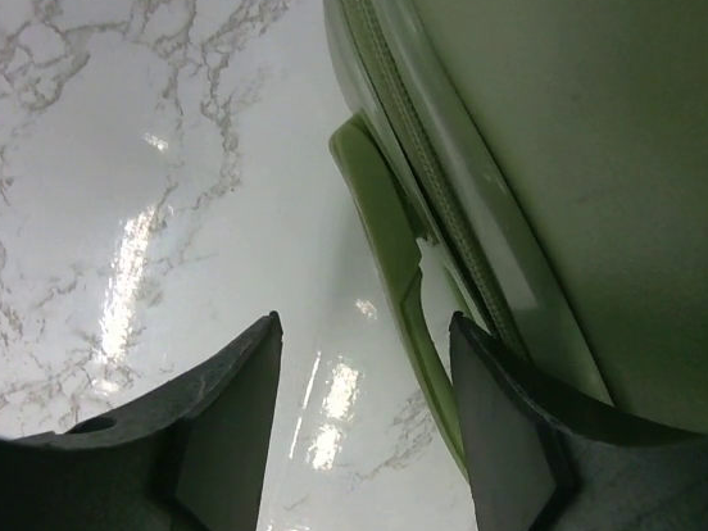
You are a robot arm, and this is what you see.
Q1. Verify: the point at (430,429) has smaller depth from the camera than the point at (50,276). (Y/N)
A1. N

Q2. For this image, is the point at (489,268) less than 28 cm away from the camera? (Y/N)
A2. Y

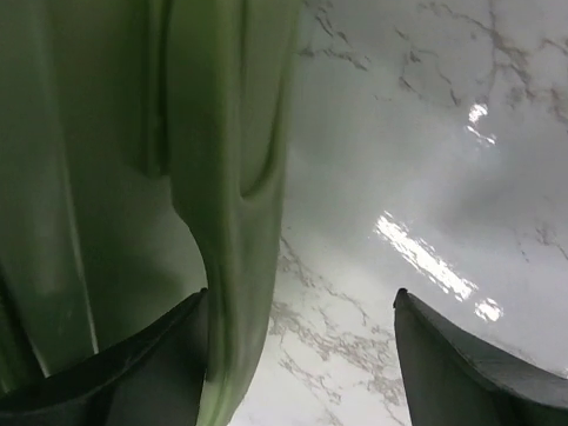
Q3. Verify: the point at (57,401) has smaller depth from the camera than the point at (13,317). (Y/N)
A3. Y

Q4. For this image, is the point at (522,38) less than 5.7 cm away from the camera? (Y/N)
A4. N

